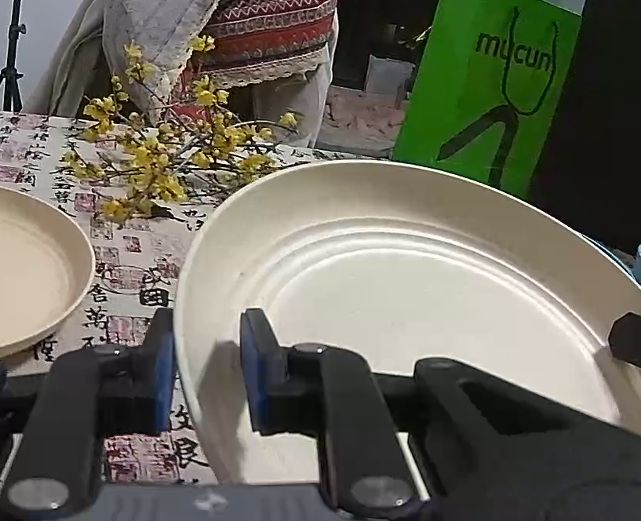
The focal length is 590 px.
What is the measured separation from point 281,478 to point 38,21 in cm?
179.0

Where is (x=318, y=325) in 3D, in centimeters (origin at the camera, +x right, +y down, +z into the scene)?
(0.0, 2.1, 19.0)

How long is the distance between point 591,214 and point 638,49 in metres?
0.230

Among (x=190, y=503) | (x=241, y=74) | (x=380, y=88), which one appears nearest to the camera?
(x=190, y=503)

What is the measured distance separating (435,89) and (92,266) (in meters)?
0.490

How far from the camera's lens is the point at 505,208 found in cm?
24.7

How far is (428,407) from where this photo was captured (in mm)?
92

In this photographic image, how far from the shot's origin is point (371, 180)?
0.234 meters

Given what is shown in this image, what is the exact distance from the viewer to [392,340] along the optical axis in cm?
19.9

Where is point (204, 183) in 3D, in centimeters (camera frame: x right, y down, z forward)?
(-11.6, -7.7, 57.6)

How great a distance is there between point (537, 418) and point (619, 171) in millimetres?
750

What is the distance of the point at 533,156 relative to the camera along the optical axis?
0.747 meters

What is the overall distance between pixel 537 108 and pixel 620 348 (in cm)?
55.3

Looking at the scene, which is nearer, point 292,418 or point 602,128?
point 292,418

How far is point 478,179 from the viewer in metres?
0.731

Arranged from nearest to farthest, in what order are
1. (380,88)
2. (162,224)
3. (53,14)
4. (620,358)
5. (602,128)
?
(620,358) → (162,224) → (602,128) → (53,14) → (380,88)

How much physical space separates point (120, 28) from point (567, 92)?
761mm

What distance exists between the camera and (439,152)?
2.266 feet

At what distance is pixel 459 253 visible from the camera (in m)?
0.241

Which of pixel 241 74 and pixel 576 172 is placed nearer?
pixel 576 172

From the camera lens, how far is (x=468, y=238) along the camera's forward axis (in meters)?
0.247

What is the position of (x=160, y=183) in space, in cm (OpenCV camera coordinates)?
(-13.7, -6.6, 48.8)

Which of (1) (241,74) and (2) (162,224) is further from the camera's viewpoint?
(1) (241,74)
